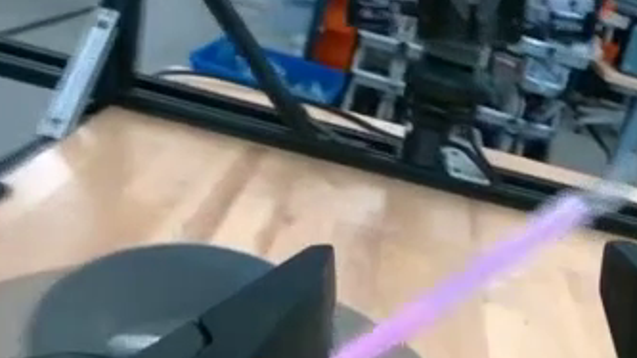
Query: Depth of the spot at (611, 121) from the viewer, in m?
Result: 4.485 m
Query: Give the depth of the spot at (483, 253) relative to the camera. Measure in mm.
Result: 621 mm
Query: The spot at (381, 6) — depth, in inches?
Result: 17.3 in
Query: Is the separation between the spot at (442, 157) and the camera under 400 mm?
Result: no
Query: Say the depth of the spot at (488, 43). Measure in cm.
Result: 37.3 cm
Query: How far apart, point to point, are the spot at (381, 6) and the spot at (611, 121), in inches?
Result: 181.9 in
